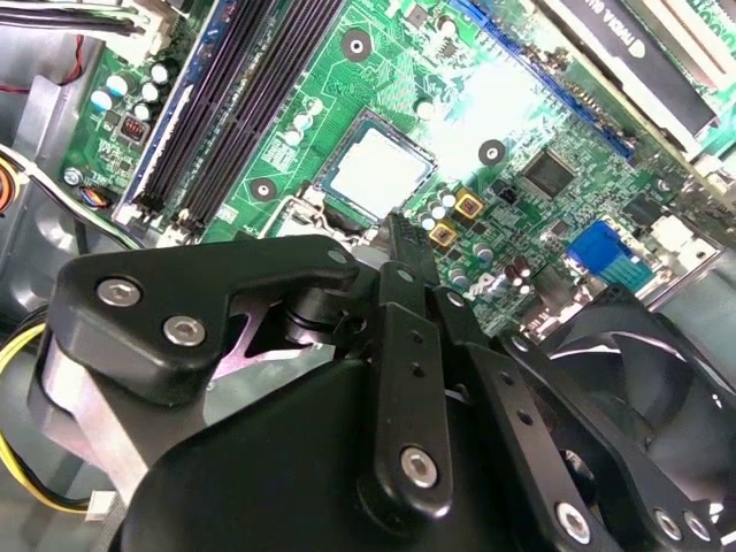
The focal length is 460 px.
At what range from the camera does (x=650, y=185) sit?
0.712 feet

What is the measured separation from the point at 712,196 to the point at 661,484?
10.0 centimetres

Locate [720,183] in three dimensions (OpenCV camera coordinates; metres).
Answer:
(0.113, -0.029, 0.144)

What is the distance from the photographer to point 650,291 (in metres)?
0.211

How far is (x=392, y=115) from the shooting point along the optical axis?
0.643ft

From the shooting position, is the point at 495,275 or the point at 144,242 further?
the point at 495,275

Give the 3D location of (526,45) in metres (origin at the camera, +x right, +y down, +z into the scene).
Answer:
(0.055, -0.079, 0.155)

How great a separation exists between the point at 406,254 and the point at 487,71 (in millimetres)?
97

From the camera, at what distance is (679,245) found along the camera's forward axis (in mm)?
204

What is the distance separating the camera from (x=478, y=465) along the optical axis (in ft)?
0.258

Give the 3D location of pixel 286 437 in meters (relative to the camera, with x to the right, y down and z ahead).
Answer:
(-0.012, 0.024, 0.066)

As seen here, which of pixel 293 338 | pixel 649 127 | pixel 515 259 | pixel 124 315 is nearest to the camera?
pixel 124 315

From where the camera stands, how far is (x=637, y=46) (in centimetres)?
12.0

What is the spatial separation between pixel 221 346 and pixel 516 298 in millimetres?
207

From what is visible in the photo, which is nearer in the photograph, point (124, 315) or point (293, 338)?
point (124, 315)

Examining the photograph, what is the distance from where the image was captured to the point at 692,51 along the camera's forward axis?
0.172 meters

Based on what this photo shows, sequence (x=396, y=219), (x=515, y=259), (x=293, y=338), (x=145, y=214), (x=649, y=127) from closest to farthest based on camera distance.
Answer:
(x=293, y=338), (x=649, y=127), (x=396, y=219), (x=145, y=214), (x=515, y=259)

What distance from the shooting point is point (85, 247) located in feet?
0.770

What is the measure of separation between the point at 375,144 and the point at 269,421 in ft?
0.499

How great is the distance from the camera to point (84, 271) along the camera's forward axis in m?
0.072

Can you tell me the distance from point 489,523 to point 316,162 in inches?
6.64

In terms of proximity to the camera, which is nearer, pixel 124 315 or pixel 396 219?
pixel 124 315

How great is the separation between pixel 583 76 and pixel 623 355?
0.350 feet
